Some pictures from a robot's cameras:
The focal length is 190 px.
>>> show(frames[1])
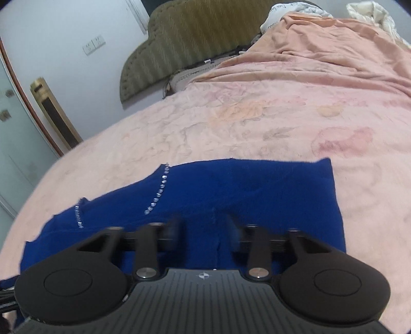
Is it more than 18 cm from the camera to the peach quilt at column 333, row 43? Yes
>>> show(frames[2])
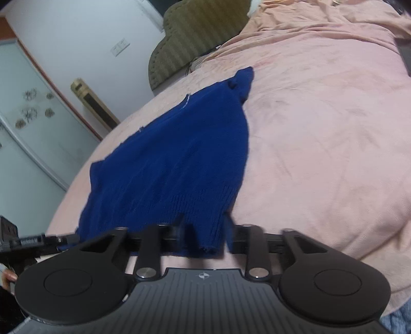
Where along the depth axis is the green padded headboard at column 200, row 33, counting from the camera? 131 cm
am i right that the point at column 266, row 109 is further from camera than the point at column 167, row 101 No
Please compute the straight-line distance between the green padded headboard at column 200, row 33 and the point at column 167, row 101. 115 cm
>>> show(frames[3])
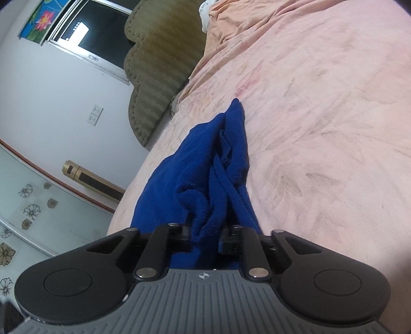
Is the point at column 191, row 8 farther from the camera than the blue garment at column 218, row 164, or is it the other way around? The point at column 191, row 8
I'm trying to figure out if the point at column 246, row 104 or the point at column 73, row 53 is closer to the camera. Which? The point at column 246, row 104
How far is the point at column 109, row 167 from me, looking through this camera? 156 cm
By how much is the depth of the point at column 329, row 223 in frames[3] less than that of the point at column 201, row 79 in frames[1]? 47 cm
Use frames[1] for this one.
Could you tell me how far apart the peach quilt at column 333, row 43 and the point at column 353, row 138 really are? 40 cm
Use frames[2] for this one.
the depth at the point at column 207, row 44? 137 cm
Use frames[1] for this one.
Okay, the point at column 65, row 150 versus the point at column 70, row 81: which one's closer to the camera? The point at column 70, row 81
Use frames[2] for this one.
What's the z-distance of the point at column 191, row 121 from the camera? 31 cm
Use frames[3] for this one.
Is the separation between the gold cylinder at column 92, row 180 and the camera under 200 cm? Yes
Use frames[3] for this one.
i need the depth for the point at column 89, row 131 142 cm
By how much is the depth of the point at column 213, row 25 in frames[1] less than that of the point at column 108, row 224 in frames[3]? 44 cm
